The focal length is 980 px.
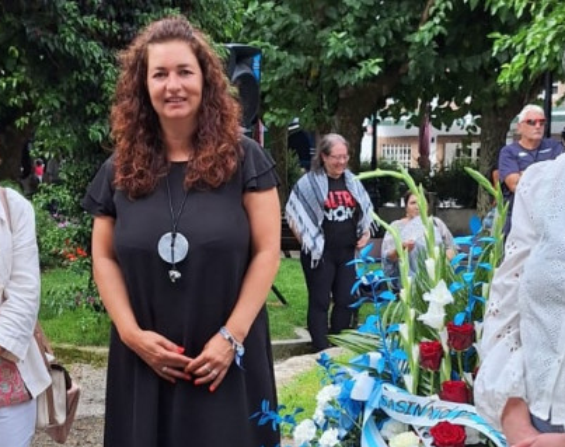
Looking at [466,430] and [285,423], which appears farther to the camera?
[285,423]

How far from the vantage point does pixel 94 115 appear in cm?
780

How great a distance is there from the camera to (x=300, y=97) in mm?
14675

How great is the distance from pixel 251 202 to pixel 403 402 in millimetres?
765

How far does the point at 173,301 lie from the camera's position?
2.94 meters

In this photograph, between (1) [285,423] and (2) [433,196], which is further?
(2) [433,196]

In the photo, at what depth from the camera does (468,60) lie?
14.0 m

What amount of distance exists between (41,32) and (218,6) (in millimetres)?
1579

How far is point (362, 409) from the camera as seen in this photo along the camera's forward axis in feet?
9.55

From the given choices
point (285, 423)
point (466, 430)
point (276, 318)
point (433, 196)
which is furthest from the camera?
point (433, 196)

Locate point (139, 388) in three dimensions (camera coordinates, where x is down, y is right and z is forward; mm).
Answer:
(505, -436, 2980)

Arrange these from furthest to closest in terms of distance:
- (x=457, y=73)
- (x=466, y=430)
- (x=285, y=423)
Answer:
(x=457, y=73) > (x=285, y=423) > (x=466, y=430)

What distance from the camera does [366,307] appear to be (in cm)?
619

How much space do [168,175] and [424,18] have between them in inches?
435

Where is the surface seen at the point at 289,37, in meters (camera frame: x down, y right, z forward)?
(-2.65, 0.10, 13.96)

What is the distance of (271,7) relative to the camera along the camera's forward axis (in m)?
13.8

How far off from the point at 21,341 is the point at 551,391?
176 centimetres

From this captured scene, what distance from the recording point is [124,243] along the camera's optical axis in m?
2.97

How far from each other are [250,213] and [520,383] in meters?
1.29

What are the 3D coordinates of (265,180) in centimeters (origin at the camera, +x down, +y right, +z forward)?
(-14, -5, 305)

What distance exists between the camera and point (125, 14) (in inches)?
300

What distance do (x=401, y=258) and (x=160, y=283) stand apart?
0.76 m

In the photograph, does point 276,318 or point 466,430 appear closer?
point 466,430
